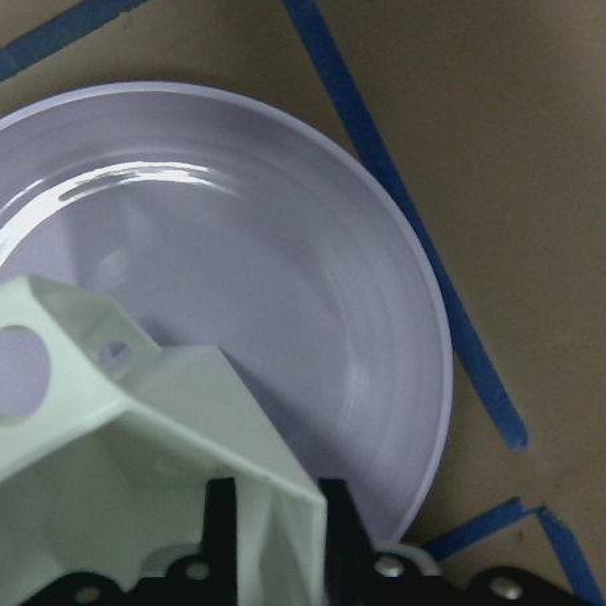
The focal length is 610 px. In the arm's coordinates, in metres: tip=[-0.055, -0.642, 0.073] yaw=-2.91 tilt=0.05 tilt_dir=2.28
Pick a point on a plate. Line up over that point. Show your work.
Plate: pixel (188, 202)
Spot straight below the gripper: (284, 510)
Offset right in the picture ≈ -0.028 m
Offset up in the picture ≈ 0.079 m
Picture right, in the arm's axes = (cos(yaw), sin(yaw)) = (cos(-2.91), sin(-2.91)) = (-0.973, -0.230)
Picture up, in the arm's axes = (-sin(yaw), cos(yaw)) = (0.230, -0.973)
Move = offset right · picture right + offset up · picture up = -0.028 · (-0.973, -0.230) + 0.079 · (0.230, -0.973) = (0.045, -0.070) m
Goal = tip + move = (-0.055, -0.642) + (0.045, -0.070) = (-0.010, -0.712) m
Distance to move = √(0.045² + (-0.070)²) = 0.083 m
Lined up before the move (within 0.02 m)? 0.083 ≥ 0.02, so no
